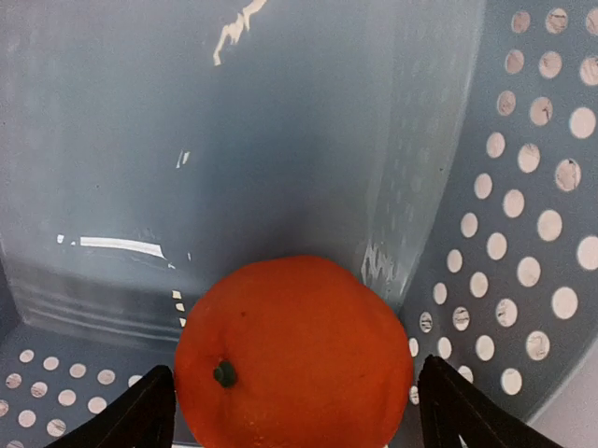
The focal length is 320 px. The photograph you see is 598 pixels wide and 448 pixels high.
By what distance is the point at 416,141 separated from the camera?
111mm

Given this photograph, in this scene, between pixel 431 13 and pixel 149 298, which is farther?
pixel 149 298

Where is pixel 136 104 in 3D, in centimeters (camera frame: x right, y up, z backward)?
(-5.1, 3.9, -9.4)

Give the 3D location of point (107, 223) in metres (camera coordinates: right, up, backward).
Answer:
(-0.070, -0.001, -0.110)

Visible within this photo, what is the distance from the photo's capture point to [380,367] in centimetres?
7.9

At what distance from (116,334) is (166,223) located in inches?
2.59

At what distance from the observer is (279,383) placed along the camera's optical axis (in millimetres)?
73

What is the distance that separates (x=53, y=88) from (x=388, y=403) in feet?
0.486

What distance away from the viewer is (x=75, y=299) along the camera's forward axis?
0.397 ft

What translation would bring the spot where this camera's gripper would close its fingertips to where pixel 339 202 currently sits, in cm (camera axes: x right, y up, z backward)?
(1.7, 5.9, -2.4)

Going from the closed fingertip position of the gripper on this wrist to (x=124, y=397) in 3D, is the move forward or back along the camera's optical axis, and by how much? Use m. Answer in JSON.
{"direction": "back", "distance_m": 0.023}

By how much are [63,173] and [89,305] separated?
0.061 meters

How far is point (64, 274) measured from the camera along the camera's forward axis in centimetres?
11.6

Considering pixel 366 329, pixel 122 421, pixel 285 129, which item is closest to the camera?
pixel 122 421

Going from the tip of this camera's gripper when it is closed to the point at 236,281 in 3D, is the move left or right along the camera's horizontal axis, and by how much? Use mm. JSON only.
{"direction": "left", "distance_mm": 18}

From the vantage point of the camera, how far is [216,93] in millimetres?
97

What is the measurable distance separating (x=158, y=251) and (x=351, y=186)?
77mm

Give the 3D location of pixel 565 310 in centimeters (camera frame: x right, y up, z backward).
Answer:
(7.2, -2.3, -6.1)

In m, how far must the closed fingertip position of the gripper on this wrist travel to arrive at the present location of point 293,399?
0.024

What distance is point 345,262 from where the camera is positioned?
0.128 meters

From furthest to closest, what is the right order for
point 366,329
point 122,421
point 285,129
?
point 285,129
point 366,329
point 122,421

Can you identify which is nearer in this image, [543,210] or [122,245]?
[543,210]

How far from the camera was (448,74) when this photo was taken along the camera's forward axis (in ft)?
0.331

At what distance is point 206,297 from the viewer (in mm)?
98

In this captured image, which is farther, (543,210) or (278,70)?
(278,70)

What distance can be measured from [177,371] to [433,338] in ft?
0.322

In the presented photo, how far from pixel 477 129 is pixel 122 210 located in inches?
5.28
